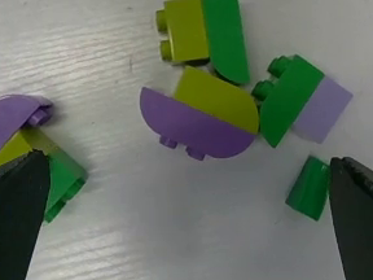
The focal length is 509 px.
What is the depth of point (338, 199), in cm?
14.1
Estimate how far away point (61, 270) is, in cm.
28.4
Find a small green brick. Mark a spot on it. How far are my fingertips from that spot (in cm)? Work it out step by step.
Where the fingertips would meet: at (186, 164), depth ~ 14.9 cm
Small green brick: at (311, 188), depth ~ 28.4 cm
Forward = object depth - fingertip depth = 28.4 - 14.9 = 13.5 cm
Right of the fingertips ~ 6.4 cm
Down from the fingertips ~ 2.9 cm
Straight-line distance = sqrt(forward**2 + right**2 + down**2) = sqrt(13.5**2 + 6.4**2 + 2.9**2) = 15.2 cm
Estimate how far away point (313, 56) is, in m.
0.297
